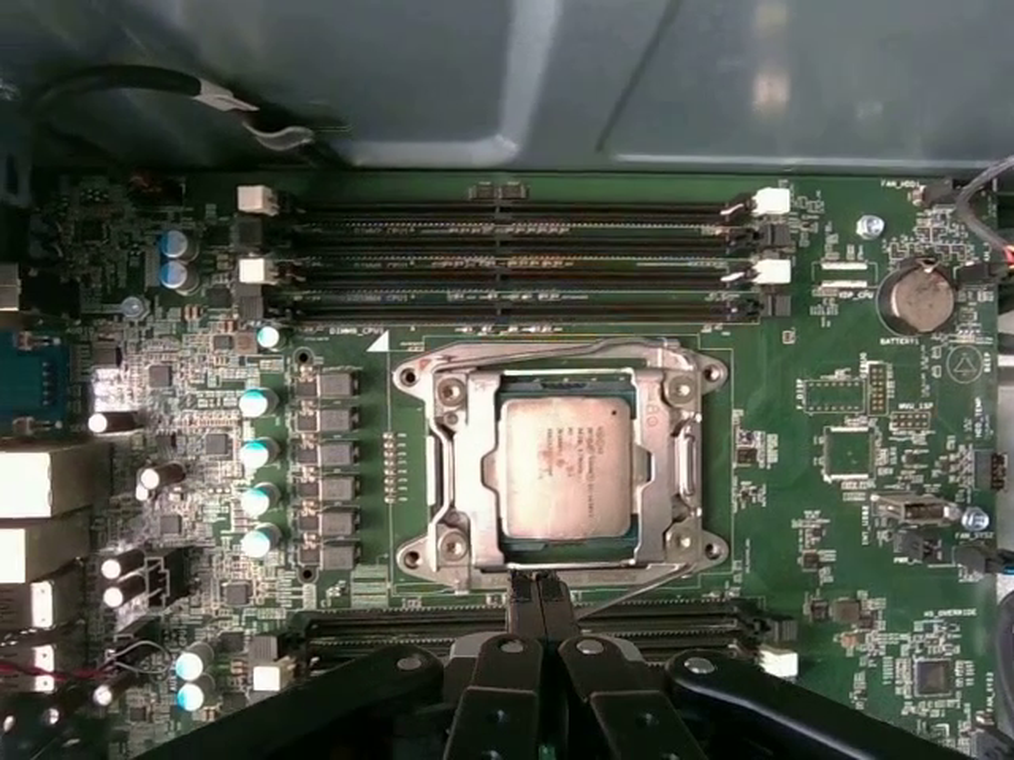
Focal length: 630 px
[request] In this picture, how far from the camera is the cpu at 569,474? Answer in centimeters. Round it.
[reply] The estimated depth of the cpu at 569,474 from the camera is 19 cm.
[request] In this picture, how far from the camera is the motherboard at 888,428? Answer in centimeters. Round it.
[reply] The estimated depth of the motherboard at 888,428 from the camera is 20 cm.
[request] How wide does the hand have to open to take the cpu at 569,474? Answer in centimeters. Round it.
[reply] The cpu at 569,474 measures 4 cm across.
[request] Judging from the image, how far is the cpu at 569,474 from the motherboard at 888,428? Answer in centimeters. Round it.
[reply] As the crow flies, the cpu at 569,474 to the motherboard at 888,428 is 11 cm.
